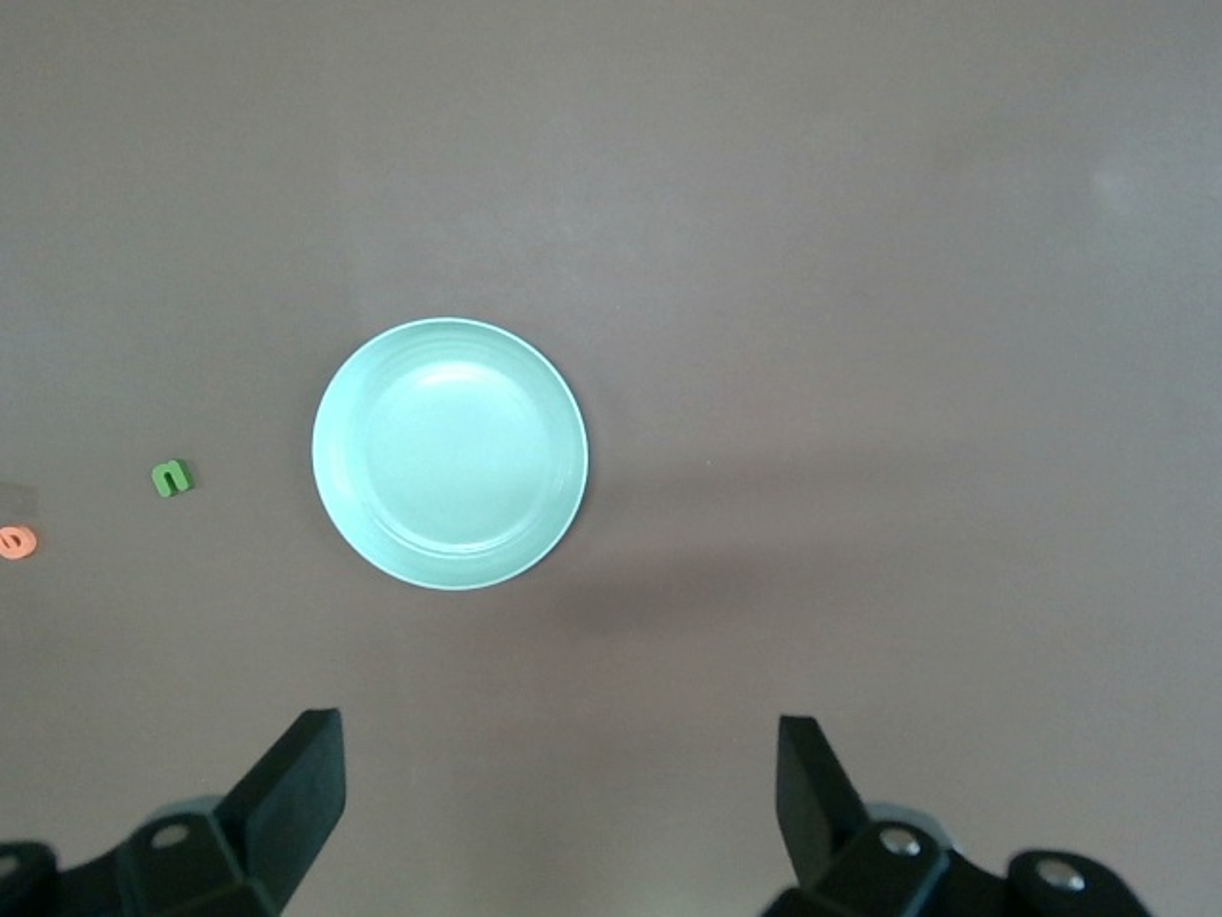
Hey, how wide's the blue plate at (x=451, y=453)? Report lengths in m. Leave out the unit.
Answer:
0.198
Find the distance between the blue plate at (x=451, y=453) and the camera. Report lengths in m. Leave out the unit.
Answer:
0.553
